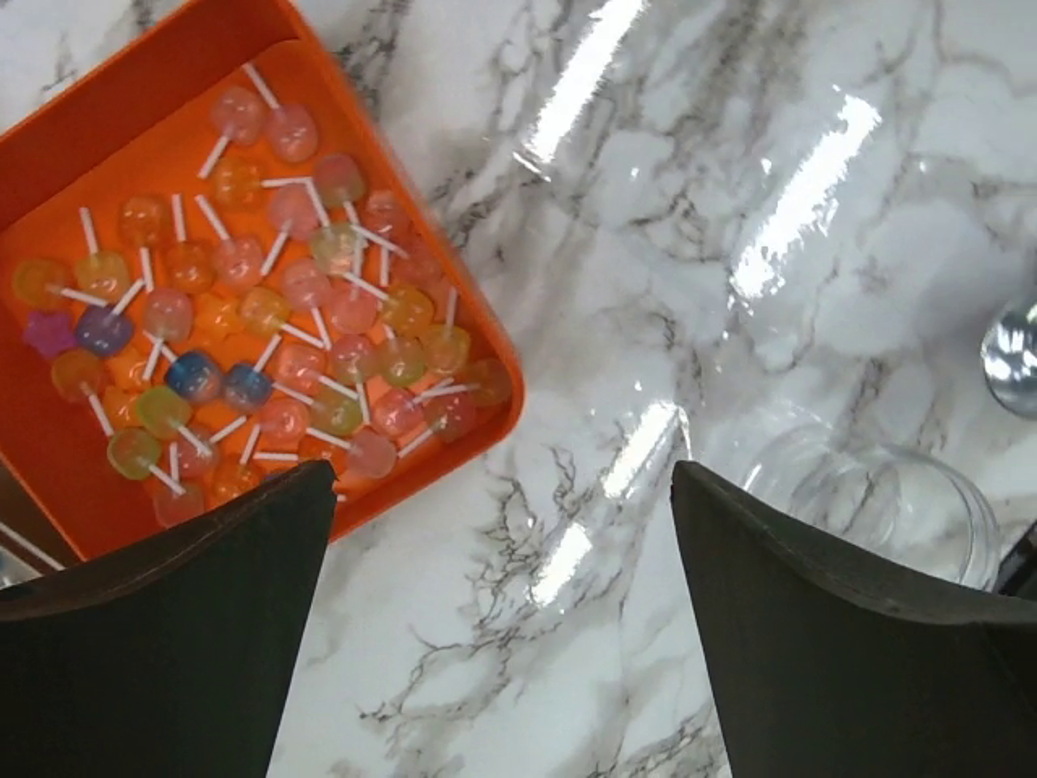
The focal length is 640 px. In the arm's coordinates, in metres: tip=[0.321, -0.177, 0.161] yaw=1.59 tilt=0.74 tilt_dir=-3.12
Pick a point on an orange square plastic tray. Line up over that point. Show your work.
Orange square plastic tray: at (127, 133)
Spot straight below the gripper: (507, 413)
Gap right in the image ≈ -0.156 m
Gap up in the image ≈ 0.113 m
Image right, in the arm's axes = (cos(yaw), sin(yaw)) = (cos(1.59), sin(1.59)) = (-0.019, 1.000)
Image up, in the arm's axes = (-sin(yaw), cos(yaw)) = (-1.000, -0.019)
Move = gap right × image right + gap up × image up = -0.156 × (-0.019, 1.000) + 0.113 × (-1.000, -0.019) = (-0.110, -0.158) m
Target = tip + move = (0.321, -0.177) + (-0.110, -0.158) = (0.211, -0.335) m
Length of the move = √((-0.110)² + (-0.158)²) = 0.193 m
Already lined up (within 0.02 m)? 0.193 ≥ 0.02, so no
